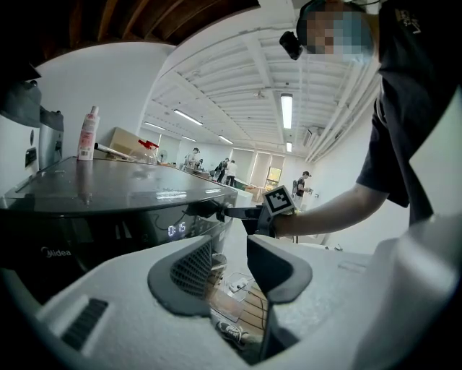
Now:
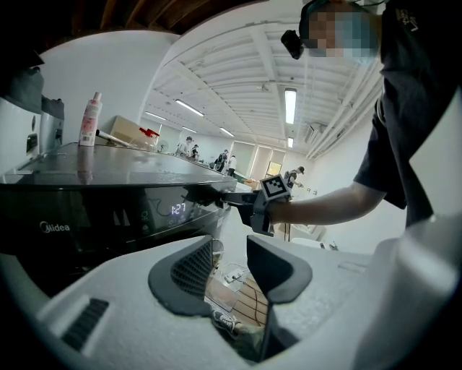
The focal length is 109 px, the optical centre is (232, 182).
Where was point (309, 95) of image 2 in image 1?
[305, 99]
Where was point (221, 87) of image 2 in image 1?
[218, 96]
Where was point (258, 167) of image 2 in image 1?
[258, 173]
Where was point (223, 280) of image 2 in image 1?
[228, 290]
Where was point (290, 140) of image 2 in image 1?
[289, 144]
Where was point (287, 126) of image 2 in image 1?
[285, 130]
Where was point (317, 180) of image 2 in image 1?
[319, 182]
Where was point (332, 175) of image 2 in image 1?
[333, 177]
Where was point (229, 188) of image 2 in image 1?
[230, 200]
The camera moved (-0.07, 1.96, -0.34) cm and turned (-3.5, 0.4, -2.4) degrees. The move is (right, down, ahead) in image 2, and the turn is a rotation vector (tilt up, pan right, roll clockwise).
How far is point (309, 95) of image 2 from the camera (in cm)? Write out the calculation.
In image 1: (305, 99)
Lens distortion: too large to triangulate
Depth ≈ 151.7 cm
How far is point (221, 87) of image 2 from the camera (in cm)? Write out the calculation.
In image 1: (218, 96)
Lens distortion: too large to triangulate
Depth ≈ 223.7 cm
